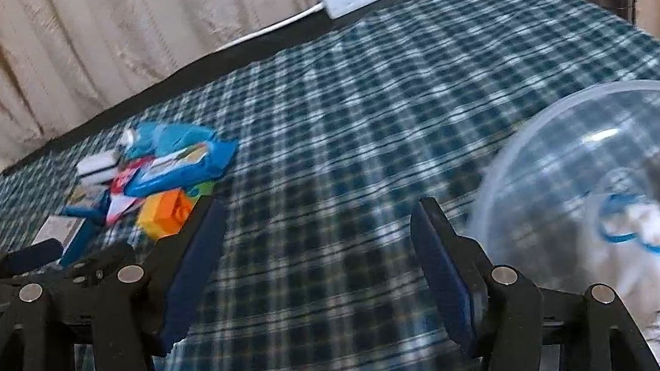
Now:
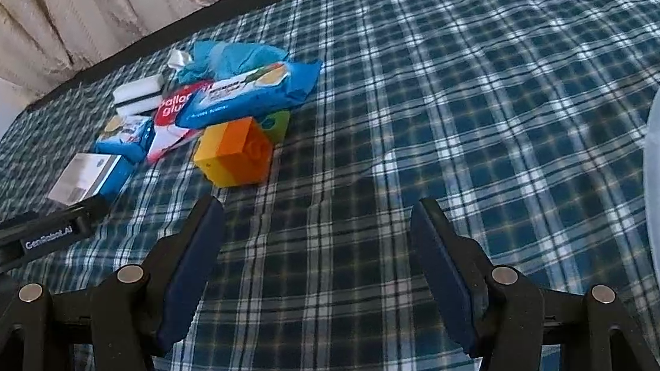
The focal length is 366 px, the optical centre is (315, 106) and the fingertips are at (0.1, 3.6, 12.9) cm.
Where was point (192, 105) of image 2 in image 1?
[136, 179]
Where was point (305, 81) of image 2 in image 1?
[221, 158]
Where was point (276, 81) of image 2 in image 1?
[198, 159]
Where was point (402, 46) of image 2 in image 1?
[306, 122]
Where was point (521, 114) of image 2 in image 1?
[388, 177]
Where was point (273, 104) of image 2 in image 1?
[196, 177]
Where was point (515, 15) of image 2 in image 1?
[404, 85]
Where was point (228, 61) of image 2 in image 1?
[165, 140]
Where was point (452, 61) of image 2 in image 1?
[342, 133]
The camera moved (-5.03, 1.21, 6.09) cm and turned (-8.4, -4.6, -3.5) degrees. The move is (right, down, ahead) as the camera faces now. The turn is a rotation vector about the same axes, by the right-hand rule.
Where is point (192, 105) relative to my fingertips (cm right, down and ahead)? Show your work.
In image 1: (136, 179)
Lens distortion: too large to triangulate
Depth by eye ≈ 25.4 cm
Right of the camera ≈ -8.9 cm
Down from the camera ≈ -0.1 cm
From the fingertips = (right, down, depth) - fingertips = (-8.9, -0.1, 25.4) - (0.1, 3.6, 12.9) = (-9.0, -3.7, 12.5) cm
Is that point where the fingertips would close? no
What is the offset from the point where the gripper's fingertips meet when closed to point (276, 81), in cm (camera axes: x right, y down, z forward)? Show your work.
In image 1: (198, 159)
Lens distortion: too large to triangulate
Depth by eye ≈ 24.3 cm
Right of the camera = (x - centre x) * depth / focal length = (276 - 315) * 24.3 / 366 = -2.6 cm
Down from the camera = (y - centre y) * depth / focal length = (81 - 106) * 24.3 / 366 = -1.7 cm
From the fingertips = (right, down, depth) - fingertips = (-2.6, -1.7, 24.3) - (0.1, 3.6, 12.9) = (-2.7, -5.3, 11.4) cm
Is that point where the fingertips would close? no
